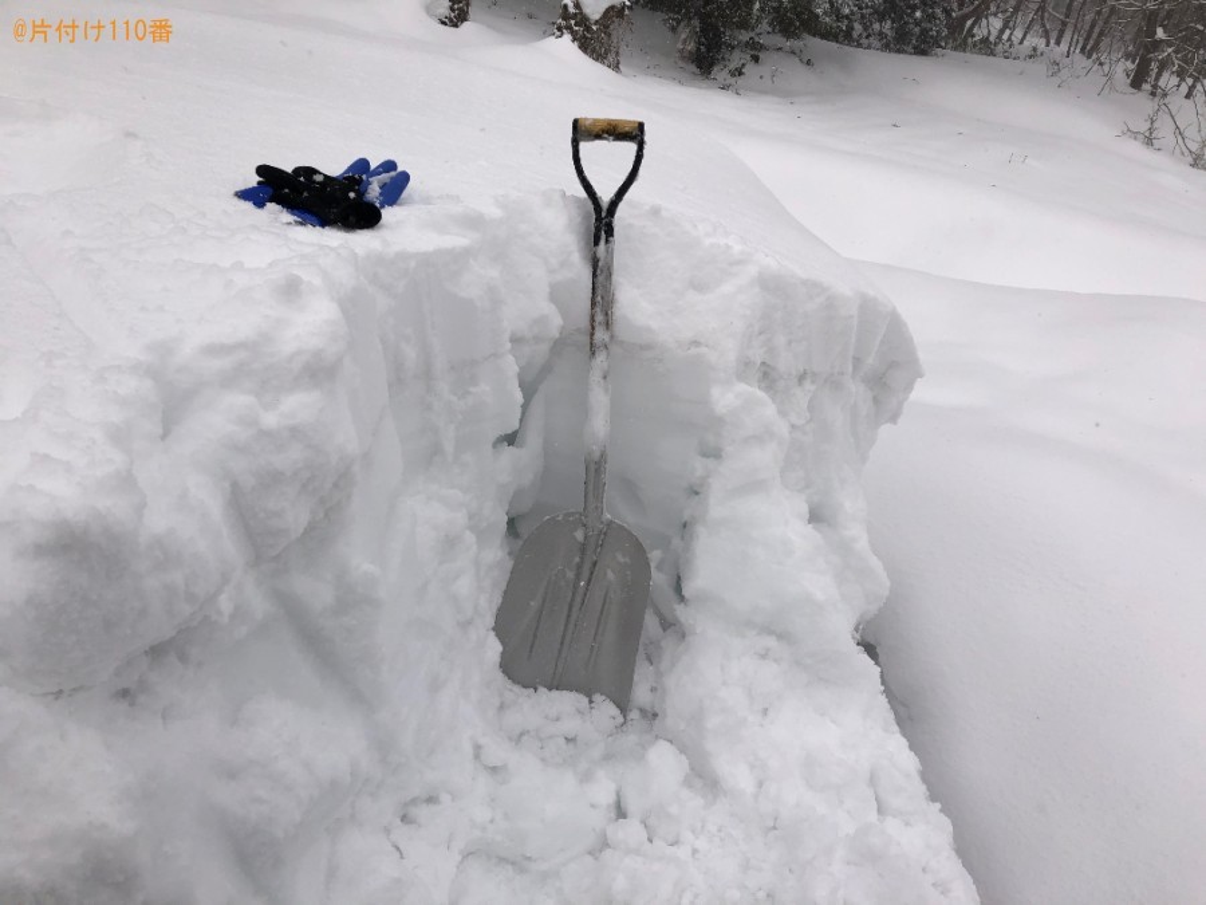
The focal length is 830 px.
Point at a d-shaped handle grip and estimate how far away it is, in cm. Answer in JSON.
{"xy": [606, 134], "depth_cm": 128.7}
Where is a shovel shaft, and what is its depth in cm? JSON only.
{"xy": [602, 307], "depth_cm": 131.3}
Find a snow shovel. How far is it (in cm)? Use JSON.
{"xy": [587, 546], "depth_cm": 136.9}
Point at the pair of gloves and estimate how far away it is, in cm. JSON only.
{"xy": [330, 192], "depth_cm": 114.8}
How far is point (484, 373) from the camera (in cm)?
125.4
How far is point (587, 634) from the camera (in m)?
1.371
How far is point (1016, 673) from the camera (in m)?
1.572
